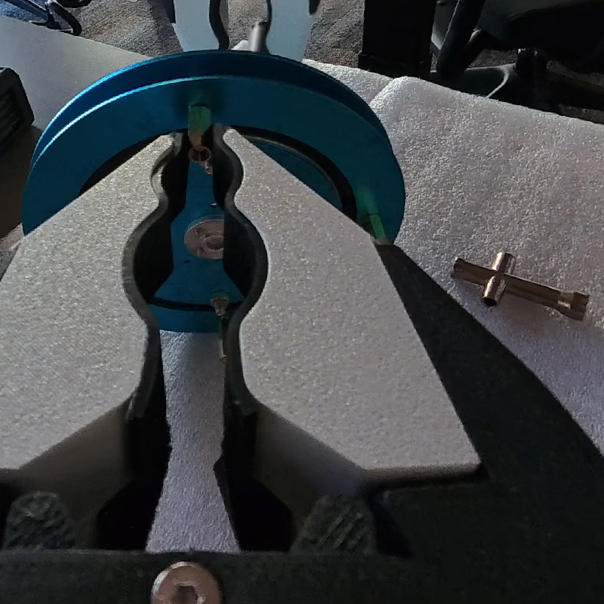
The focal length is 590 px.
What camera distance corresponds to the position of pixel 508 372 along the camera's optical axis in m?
0.083

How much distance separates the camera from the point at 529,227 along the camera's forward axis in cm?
26.7

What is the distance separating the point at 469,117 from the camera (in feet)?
1.041

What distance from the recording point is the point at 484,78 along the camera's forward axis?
126.5 cm

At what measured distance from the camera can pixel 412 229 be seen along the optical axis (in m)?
0.269

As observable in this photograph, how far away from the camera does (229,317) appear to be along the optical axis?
8.48 inches

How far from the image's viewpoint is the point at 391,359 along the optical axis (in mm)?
82

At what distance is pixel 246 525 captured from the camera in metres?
0.193

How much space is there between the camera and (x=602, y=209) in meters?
0.273

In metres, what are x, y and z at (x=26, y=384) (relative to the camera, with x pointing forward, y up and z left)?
(0.072, -0.010, 0.034)
